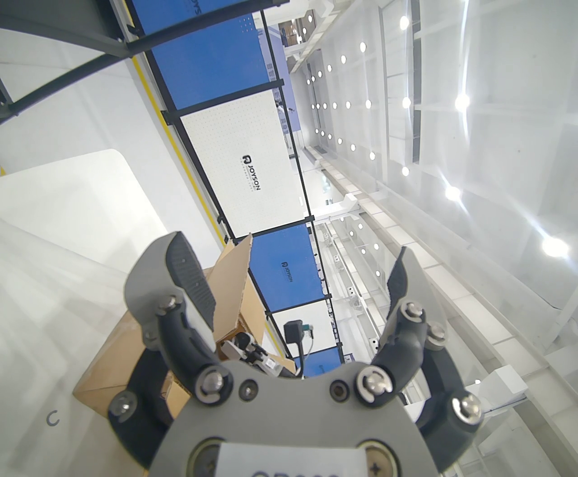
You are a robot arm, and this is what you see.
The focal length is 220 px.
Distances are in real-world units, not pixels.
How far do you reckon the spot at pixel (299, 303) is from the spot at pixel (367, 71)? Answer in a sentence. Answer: The segment joining the spot at pixel (299, 303) and the spot at pixel (367, 71) has a length of 11.0 m.
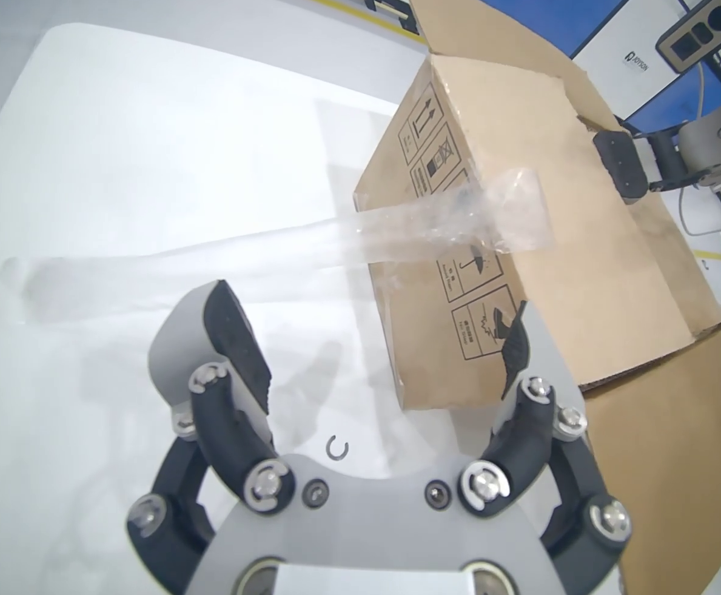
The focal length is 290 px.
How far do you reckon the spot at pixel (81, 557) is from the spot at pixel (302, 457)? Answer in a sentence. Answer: The segment joining the spot at pixel (81, 557) and the spot at pixel (302, 457) has a length of 0.2 m.
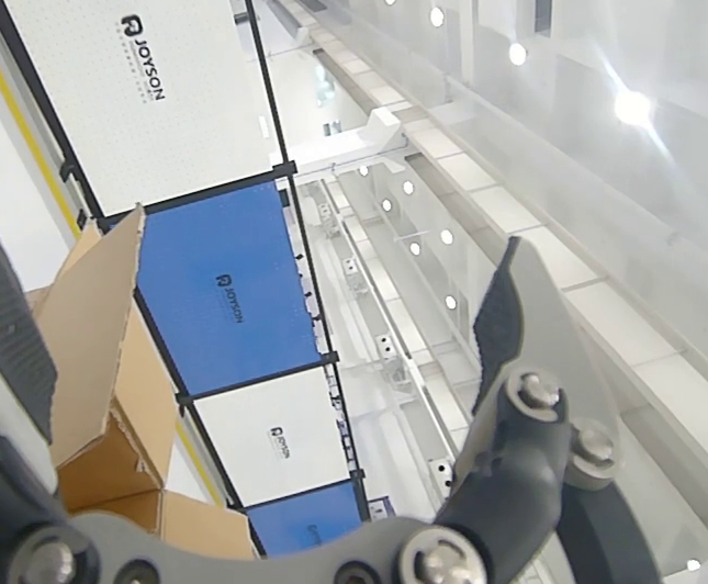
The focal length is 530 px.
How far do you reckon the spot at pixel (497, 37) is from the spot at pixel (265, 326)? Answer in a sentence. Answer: The segment joining the spot at pixel (497, 37) and the spot at pixel (265, 326) has a length of 9.1 m.
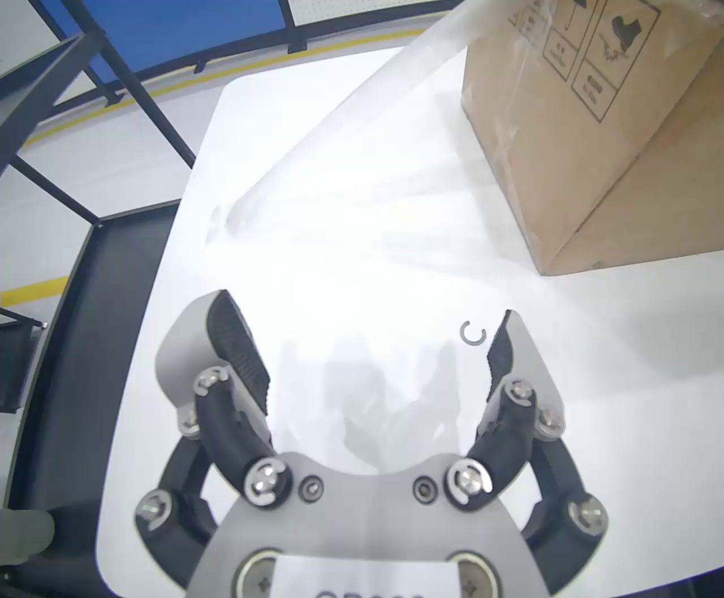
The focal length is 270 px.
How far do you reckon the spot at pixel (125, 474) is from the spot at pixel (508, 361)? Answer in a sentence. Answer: The segment joining the spot at pixel (125, 474) and the spot at pixel (508, 361) has a length of 0.3 m.
